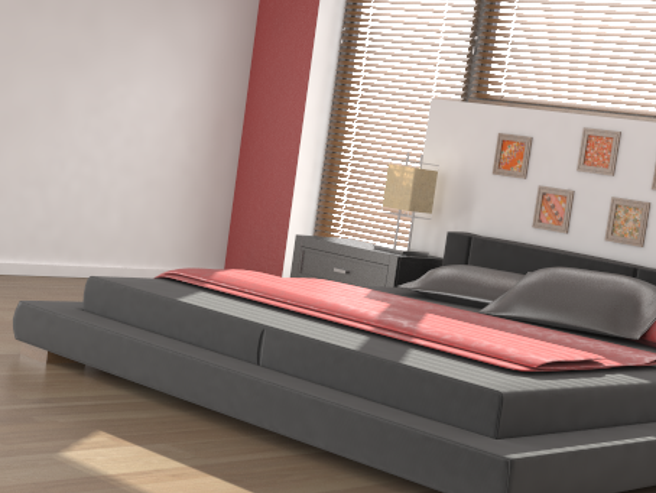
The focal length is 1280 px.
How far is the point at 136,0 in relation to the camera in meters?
7.01

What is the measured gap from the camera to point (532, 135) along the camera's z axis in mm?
6060

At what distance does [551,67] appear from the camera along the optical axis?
20.8 ft

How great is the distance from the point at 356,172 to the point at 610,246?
6.31ft

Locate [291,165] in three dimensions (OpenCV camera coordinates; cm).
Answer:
(-20, -46, 735)

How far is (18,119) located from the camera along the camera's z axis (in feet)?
21.7

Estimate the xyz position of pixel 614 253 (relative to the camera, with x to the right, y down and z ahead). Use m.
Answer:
(1.29, 0.03, 5.70)

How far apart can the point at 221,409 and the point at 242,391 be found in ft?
0.38

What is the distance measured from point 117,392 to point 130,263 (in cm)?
312

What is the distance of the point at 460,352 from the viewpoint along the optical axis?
3.78m

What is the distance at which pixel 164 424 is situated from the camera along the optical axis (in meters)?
3.80

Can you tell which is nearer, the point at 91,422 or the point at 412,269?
the point at 91,422

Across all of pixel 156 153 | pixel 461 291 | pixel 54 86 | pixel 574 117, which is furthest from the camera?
pixel 156 153

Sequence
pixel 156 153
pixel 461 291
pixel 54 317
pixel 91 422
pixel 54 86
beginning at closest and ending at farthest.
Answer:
pixel 91 422 → pixel 54 317 → pixel 461 291 → pixel 54 86 → pixel 156 153

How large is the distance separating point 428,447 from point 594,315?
175cm

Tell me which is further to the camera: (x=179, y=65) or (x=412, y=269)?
(x=179, y=65)

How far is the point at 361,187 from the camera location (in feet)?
23.6

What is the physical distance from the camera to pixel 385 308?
4.37 meters

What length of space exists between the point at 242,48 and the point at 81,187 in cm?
131

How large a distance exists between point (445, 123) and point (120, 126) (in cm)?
180

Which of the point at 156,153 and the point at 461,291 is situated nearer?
the point at 461,291

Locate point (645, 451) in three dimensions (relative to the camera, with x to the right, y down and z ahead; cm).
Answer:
(89, 58, 352)

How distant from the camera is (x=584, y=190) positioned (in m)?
5.84
